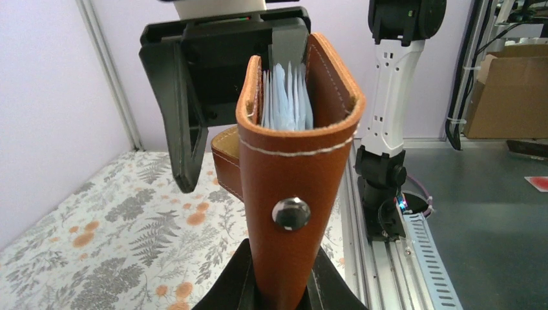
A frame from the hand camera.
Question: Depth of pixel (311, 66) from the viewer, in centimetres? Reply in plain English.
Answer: The camera is separated from pixel (311, 66) by 8.5 centimetres.

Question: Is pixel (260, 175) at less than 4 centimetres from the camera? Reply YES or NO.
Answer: NO

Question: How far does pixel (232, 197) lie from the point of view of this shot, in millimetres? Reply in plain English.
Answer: The estimated depth of pixel (232, 197) from the camera is 676 millimetres.

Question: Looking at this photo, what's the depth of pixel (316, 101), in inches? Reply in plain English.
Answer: The distance between the lens and pixel (316, 101) is 3.1 inches.

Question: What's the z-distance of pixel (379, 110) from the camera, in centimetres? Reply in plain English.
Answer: Measured from the camera, pixel (379, 110) is 47.6 centimetres away.

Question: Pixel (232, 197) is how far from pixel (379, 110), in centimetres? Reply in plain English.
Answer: The distance separating pixel (379, 110) and pixel (232, 197) is roughly 38.7 centimetres.

